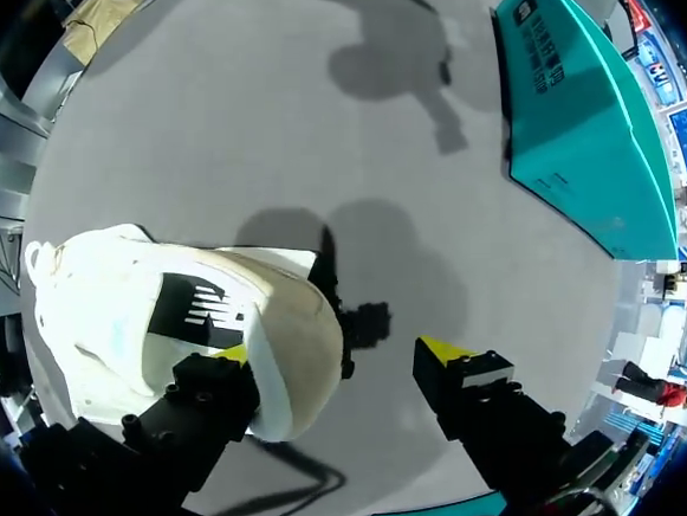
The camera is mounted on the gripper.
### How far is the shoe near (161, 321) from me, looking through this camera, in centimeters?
12.6 centimeters or so.

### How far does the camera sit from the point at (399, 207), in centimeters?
18.2 centimeters, roughly.

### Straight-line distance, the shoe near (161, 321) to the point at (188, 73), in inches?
~9.0 inches

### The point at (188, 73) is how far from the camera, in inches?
The point at (188, 73) sits about 6.4 inches away.

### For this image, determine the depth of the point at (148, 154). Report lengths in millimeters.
About 159 millimeters from the camera.

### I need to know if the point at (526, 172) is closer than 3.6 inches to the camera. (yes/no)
no

